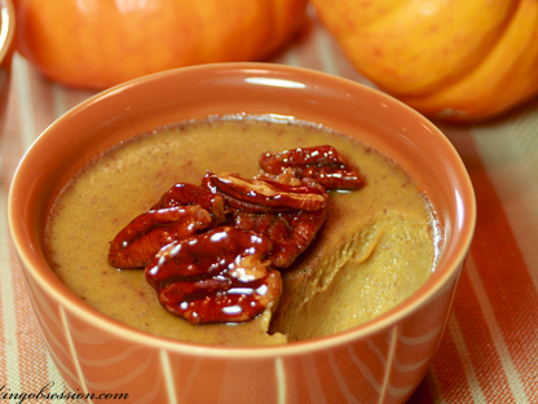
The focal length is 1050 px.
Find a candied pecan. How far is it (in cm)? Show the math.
Pixel: (216, 276)
Opposite edges: (146, 277), (279, 275)
Size in pixels = √((279 − 146)² + (277 − 275)²) = 133 px
True size ≈ 2.5 cm
Distance from the camera = focal length × true size / size in pixels = 1050 × 2.5 / 133 = 19.7 cm
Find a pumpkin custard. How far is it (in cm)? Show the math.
Pixel: (316, 280)
Opposite edges: (48, 218), (436, 241)
Size in pixels = √((436 − 48)² + (241 − 218)²) = 389 px
True size ≈ 8.0 cm
Distance from the camera = focal length × true size / size in pixels = 1050 × 8.0 / 389 = 21.6 cm
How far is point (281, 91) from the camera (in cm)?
23.4
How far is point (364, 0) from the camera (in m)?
0.261
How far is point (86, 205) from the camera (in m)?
0.220
